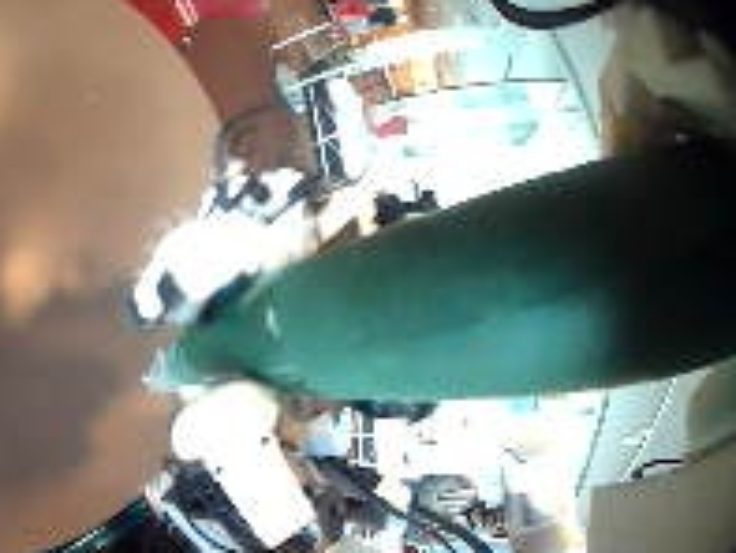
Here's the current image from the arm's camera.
- Range to the point at 270,50? Tell me briefly.
- Depth: 2.322 m.
- Camera-to-point at 99,382 range? Answer in a sentence.
- I'd estimate 0.233 m.
- Could you estimate how far the point at 169,401 is from the camera? Tell me briefly.
- Maybe 0.337 m.
- If I'm looking through this camera, how far away is the point at 143,450? Answer in a sentence.
- The point at 143,450 sits about 0.271 m away.
- Give me the range from the camera to the point at 192,84. Answer in a sentence.
- It's 0.445 m away.
